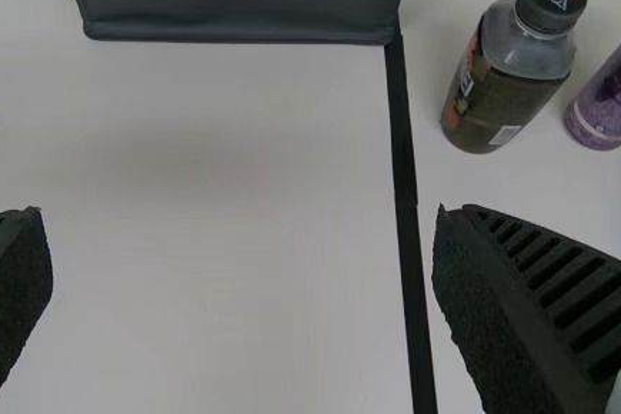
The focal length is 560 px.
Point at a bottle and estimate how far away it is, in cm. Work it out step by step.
Location: (517, 62)
Edges: (472, 40), (560, 84)
Span in the image = sqrt((560 - 472)**2 + (84 - 40)**2) = 98 px
Physical span ~ 6.8 cm
Distance = focal length * physical span / span in the image = 560 * 6.8 / 98 = 38.9 cm
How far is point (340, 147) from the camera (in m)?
0.494
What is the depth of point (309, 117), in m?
0.506
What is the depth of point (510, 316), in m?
0.080
